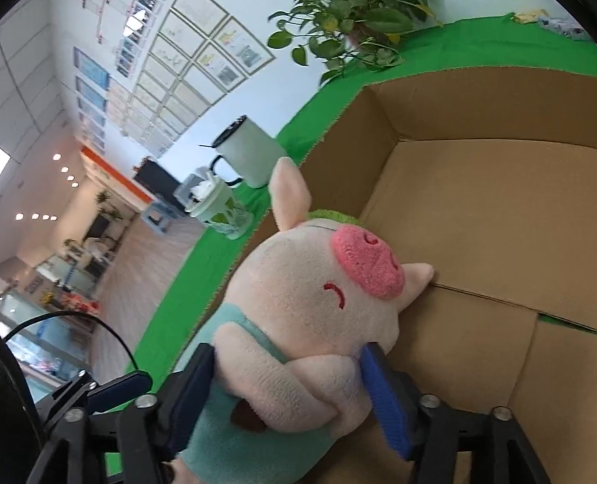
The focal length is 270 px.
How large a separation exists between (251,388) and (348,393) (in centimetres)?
4.1

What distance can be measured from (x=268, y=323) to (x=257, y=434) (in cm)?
4.8

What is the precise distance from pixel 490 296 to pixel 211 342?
15.7 cm

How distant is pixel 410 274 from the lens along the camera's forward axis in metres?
0.149

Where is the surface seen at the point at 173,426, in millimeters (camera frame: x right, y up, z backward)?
(-36, -51, -57)

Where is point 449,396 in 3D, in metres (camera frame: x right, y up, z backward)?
(0.084, -0.081, -0.112)

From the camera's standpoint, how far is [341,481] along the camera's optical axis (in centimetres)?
10.9

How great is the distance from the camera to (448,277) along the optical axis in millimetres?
158

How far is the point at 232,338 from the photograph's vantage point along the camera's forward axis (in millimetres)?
97

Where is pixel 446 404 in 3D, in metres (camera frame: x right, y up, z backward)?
(0.048, -0.049, -0.064)

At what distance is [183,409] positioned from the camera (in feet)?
0.218

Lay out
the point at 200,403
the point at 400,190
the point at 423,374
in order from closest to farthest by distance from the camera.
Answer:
the point at 200,403, the point at 423,374, the point at 400,190

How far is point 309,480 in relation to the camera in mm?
118

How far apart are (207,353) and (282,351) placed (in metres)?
0.030

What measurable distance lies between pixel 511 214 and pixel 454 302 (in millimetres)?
82

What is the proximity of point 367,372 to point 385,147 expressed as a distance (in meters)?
0.233

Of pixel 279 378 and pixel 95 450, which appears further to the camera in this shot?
pixel 279 378

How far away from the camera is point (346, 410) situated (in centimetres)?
9.8

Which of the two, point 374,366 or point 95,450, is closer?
point 95,450

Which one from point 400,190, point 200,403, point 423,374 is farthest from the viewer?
point 400,190

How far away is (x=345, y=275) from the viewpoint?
0.118 m

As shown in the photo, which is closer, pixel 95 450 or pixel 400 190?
pixel 95 450

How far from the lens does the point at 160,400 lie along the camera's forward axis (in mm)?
65
